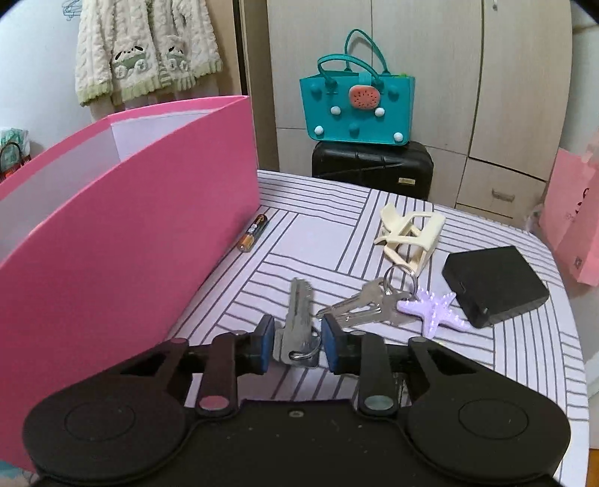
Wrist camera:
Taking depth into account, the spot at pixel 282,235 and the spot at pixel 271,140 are 1.143 meters apart.
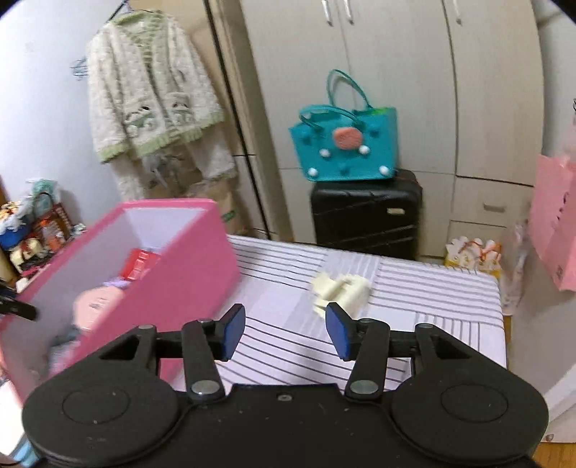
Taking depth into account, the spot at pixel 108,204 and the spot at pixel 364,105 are 1.507 meters apart.
